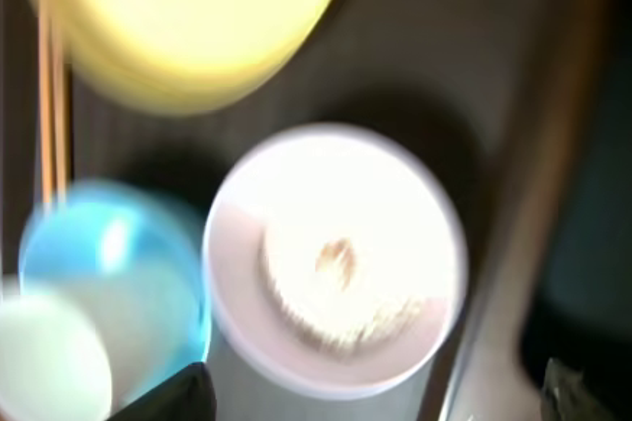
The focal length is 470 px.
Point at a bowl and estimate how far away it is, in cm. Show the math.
Position in the image: (326, 164)
Edges: (236, 165), (430, 358)
Span in pixels = √((430 − 236)² + (358 − 165)²) = 274 px
Physical span ≈ 13.8 cm
Distance from the camera = focal length × physical span / span in pixels = 470 × 13.8 / 274 = 23.7 cm
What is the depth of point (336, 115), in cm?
24.1
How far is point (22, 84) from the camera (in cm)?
28.1
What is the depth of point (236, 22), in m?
0.241
